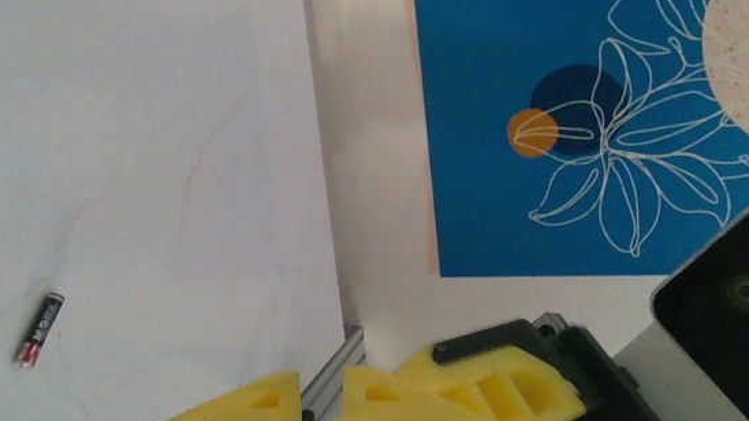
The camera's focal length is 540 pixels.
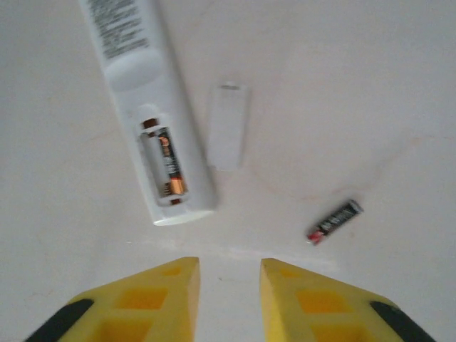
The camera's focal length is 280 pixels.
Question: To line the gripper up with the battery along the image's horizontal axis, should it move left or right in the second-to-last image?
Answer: left

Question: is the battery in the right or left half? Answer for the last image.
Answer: right

